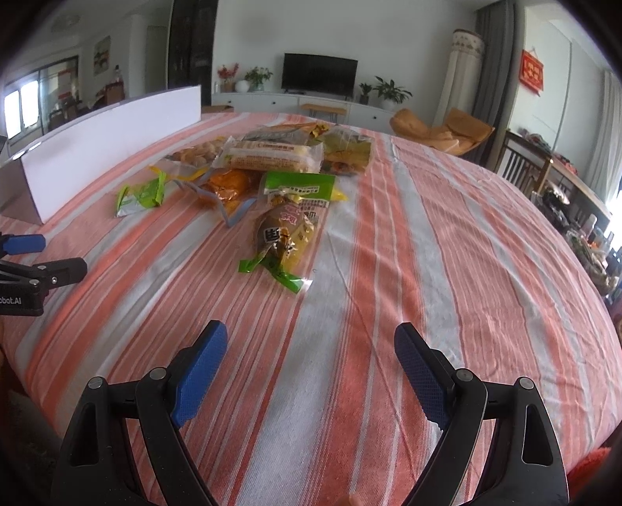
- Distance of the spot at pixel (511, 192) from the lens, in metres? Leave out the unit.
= 0.406
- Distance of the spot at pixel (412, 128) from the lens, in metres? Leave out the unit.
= 1.632
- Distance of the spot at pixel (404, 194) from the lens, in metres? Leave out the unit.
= 0.266
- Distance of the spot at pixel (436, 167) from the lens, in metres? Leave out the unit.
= 0.390
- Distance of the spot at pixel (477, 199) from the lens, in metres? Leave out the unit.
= 0.307
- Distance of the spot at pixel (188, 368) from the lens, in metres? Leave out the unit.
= 0.069
